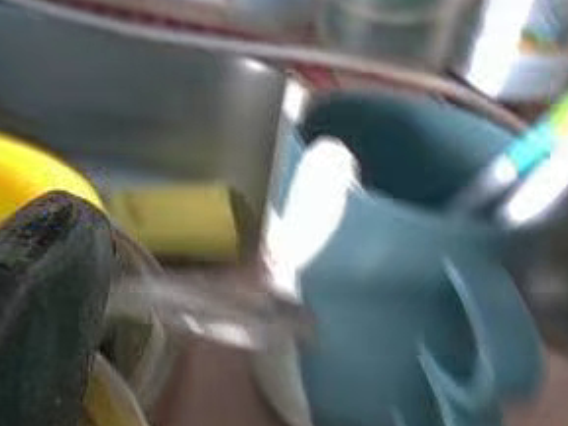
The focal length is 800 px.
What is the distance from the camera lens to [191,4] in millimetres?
646

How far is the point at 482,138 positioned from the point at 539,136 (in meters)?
0.032

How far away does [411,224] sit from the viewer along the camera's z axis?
194mm

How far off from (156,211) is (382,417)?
41.0 cm

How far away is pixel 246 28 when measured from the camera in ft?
2.007

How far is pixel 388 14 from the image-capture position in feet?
1.765

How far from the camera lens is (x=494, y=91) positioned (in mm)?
574

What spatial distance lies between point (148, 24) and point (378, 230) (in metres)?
0.440

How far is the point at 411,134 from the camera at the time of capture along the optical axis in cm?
26.9

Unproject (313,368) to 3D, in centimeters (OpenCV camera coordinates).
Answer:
(0.8, 4.3, 22.3)

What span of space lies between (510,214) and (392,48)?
1.158 ft

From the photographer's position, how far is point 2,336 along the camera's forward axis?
70 mm

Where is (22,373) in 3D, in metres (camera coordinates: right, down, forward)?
(-0.024, 0.015, 0.074)

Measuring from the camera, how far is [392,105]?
0.866 ft

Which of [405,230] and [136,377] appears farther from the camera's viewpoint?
[136,377]

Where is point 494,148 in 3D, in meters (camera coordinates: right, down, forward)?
(0.070, -0.022, 0.259)

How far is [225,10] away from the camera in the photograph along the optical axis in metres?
0.643

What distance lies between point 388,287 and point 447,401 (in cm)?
3.2

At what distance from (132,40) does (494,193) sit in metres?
0.416
